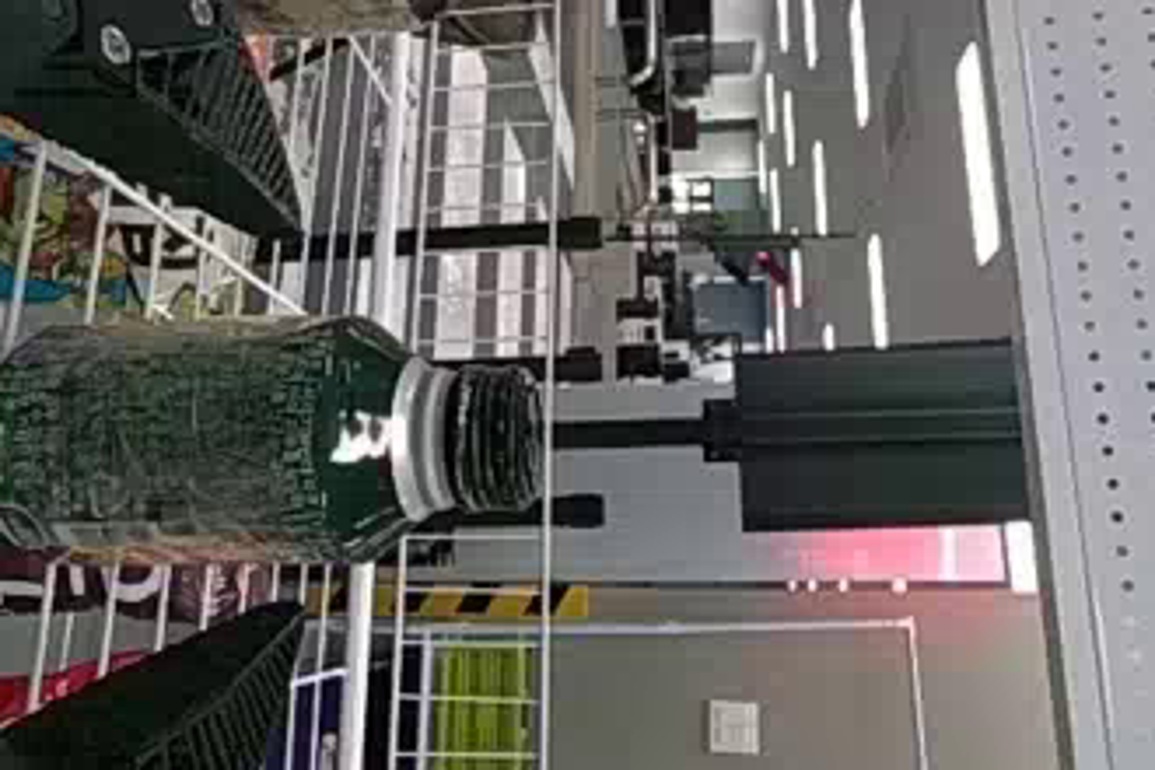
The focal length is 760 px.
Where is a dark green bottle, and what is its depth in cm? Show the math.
Pixel: (218, 442)
Edges: (260, 323), (260, 558)
Span in the image = 558 − 323 = 235 px
Physical span ≈ 5.7 cm
Depth = focal length × physical span / span in the image = 760 × 5.7 / 235 = 18.4 cm
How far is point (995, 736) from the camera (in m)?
1.81
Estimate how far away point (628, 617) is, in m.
2.00
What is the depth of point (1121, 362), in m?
0.37
